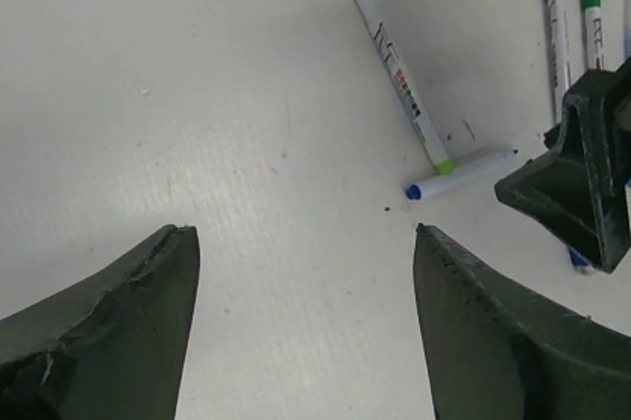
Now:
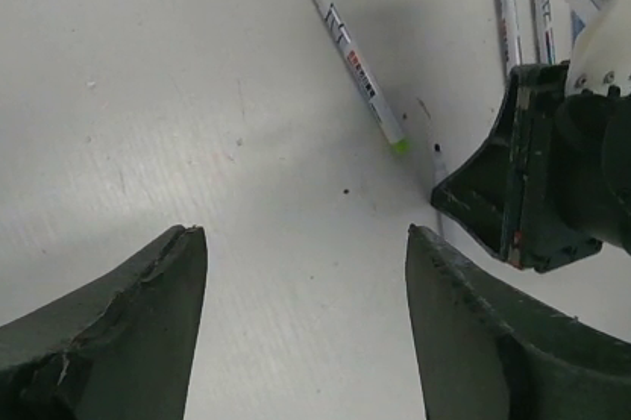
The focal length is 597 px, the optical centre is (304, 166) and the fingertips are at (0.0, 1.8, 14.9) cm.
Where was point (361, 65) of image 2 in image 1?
[408, 85]
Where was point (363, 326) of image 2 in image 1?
[398, 345]
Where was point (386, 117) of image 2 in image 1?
[430, 137]
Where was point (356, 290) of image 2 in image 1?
[392, 308]
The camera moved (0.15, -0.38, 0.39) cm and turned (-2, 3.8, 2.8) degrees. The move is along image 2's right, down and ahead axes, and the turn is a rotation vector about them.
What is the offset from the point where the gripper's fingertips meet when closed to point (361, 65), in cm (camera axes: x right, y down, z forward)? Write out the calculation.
Same point in image 1: (408, 85)
Lens distortion: small
With the camera's turn undone = (408, 85) rotated by (2, -3.8, -2.8) degrees = (364, 60)
Parallax in y = 60 - 65 = -5 px, too small to triangulate
Estimated depth: about 35.0 cm
Right of the camera = (x - centre x) * depth / focal length = (361 - 304) * 35.0 / 597 = 3.3 cm
Down from the camera = (y - centre y) * depth / focal length = (65 - 166) * 35.0 / 597 = -5.9 cm
Offset = (right, down, depth) - fingertips = (3.3, -5.9, 35.0) - (0.0, 1.8, 14.9) = (3.3, -7.7, 20.1) cm
Between the fingers? no
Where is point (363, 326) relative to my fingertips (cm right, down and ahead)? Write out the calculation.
Same point in image 1: (398, 345)
Lens distortion: small
With the camera's turn undone = (398, 345) rotated by (2, -3.8, -2.8) degrees = (365, 317)
Parallax in y = 317 - 326 = -9 px, too small to triangulate
Estimated depth: about 35.1 cm
Right of the camera = (x - centre x) * depth / focal length = (363 - 304) * 35.1 / 597 = 3.5 cm
Down from the camera = (y - centre y) * depth / focal length = (326 - 166) * 35.1 / 597 = 9.4 cm
Offset = (right, down, depth) - fingertips = (3.5, 9.4, 35.1) - (0.0, 1.8, 14.9) = (3.5, 7.6, 20.2) cm
Between the fingers? no
